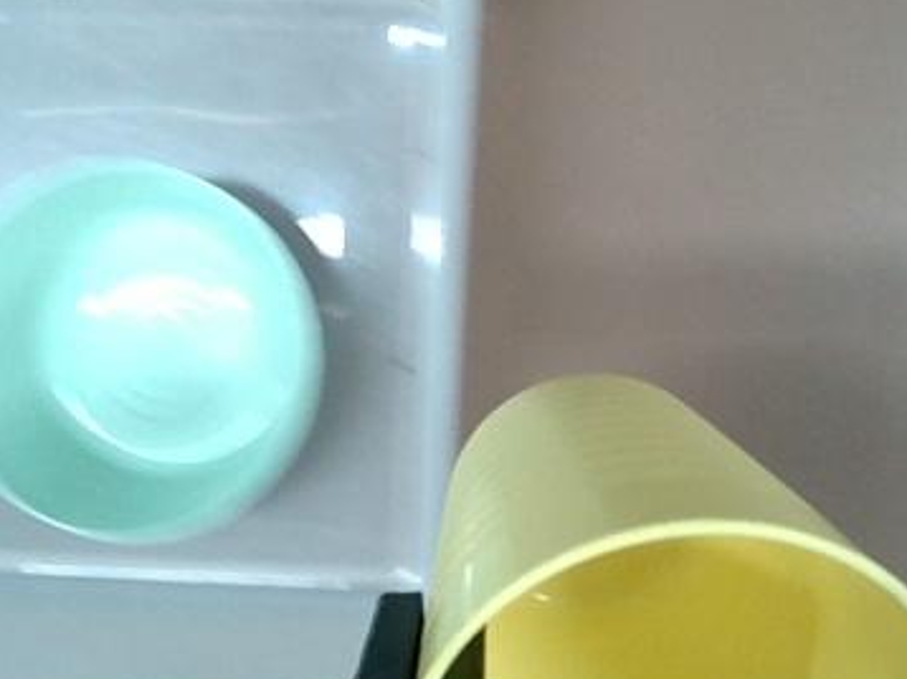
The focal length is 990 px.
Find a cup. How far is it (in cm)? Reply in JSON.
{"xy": [642, 573], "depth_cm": 21.3}
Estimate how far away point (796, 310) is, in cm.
35.6
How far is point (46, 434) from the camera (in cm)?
34.5
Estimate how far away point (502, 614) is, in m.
0.214
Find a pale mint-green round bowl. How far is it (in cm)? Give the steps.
Pixel: (130, 348)
Edges: (56, 522), (212, 186)
Apparent size = sqrt((212 - 56)^2 + (522 - 186)^2) = 370 px
Real size: about 12.5 cm
Depth = focal length * real size / apparent size = 990 * 12.5 / 370 = 33.4 cm
